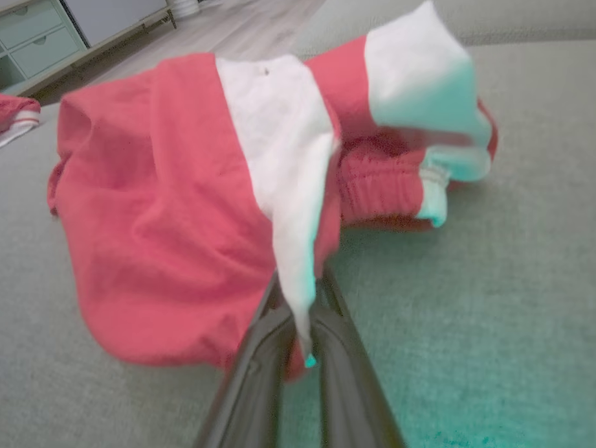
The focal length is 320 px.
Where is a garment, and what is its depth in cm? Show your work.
Position in the image: (207, 186)
Endpoints: (69, 251), (490, 159)
Size in the image = √((490 − 69)² + (251 − 159)²) = 431 px
Actual size ≈ 15.7 cm
Distance from the camera = focal length × actual size ÷ size in the image = 320 × 15.7 ÷ 431 = 11.7 cm
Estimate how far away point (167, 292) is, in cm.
10.1
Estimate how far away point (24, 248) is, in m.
0.186
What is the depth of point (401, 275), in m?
0.118
